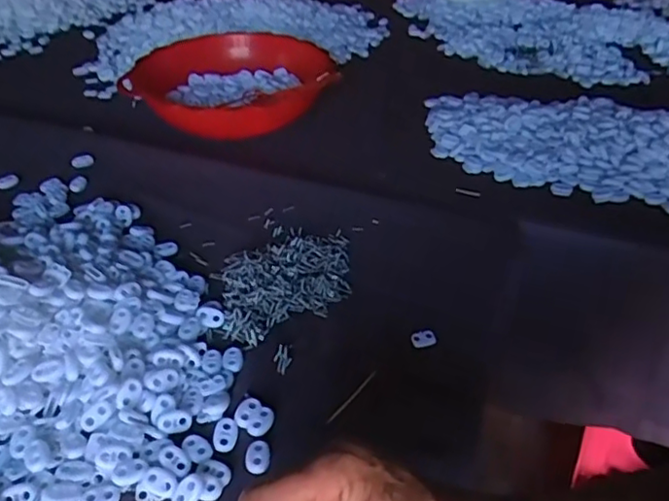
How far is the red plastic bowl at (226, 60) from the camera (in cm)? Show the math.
Endpoints: (118, 90), (341, 77)
True span ≈ 27.3 cm
Apparent span = √((341 − 118)² + (90 − 77)²) = 223 px
Focal length ≈ 630 px
Distance = focal length × true span ÷ apparent span = 630 × 27.3 ÷ 223 = 77.1 cm
